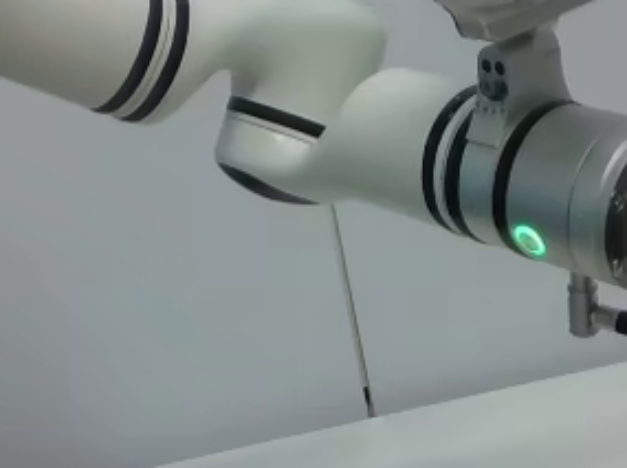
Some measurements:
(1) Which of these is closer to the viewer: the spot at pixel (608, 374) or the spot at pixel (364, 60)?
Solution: the spot at pixel (364, 60)
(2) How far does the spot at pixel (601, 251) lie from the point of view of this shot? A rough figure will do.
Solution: around 47 centimeters
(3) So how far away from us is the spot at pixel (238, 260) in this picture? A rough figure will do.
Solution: around 85 centimeters
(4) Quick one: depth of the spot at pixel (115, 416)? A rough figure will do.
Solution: around 86 centimeters
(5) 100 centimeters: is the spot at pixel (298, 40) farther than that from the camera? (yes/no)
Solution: no
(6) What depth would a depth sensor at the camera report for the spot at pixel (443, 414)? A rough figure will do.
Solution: around 84 centimeters
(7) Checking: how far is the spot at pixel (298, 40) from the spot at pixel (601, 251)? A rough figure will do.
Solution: around 17 centimeters
